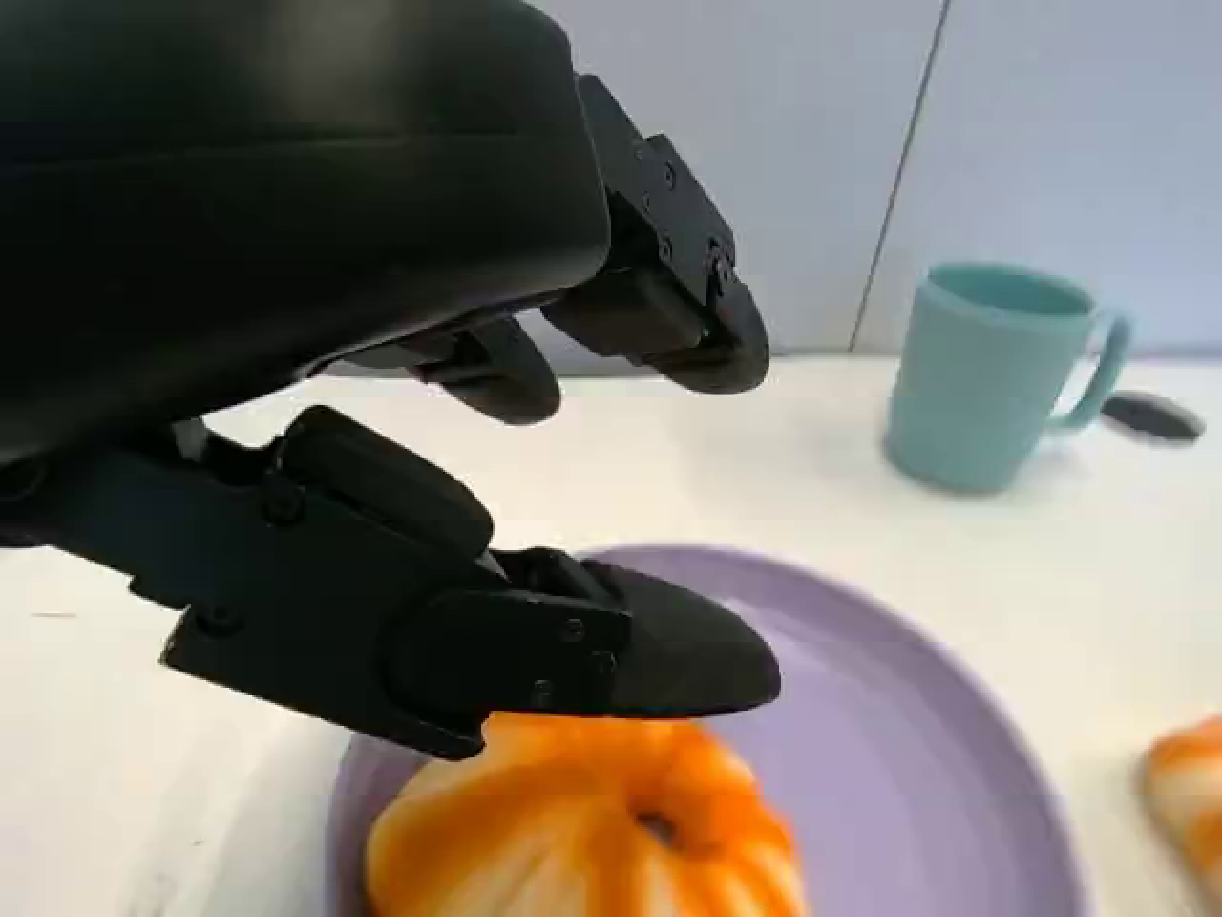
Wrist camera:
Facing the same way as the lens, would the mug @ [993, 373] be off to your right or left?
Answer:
right
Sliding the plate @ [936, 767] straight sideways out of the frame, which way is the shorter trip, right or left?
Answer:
right
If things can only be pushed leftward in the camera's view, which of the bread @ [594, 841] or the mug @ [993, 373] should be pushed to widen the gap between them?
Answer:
the bread
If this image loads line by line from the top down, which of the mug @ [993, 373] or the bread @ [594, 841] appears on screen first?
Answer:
the mug
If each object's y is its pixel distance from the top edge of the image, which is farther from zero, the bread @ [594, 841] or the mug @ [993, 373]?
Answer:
the bread
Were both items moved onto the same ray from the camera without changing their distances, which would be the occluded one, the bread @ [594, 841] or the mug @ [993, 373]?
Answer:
the mug
